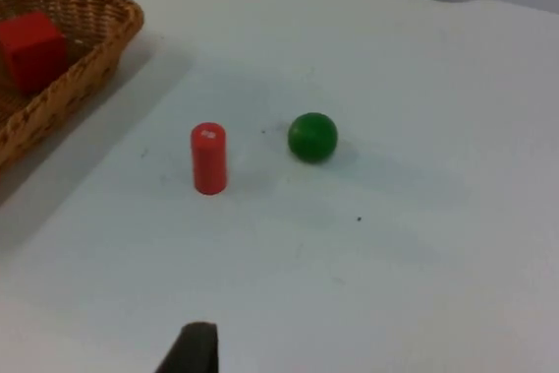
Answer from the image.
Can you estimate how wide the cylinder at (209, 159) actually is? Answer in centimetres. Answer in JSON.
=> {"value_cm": 2.8}
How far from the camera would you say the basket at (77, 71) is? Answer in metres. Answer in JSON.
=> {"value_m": 0.529}
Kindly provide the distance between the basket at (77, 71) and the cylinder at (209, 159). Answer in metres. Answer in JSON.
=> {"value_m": 0.153}
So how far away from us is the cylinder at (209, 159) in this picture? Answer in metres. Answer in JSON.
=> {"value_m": 0.478}
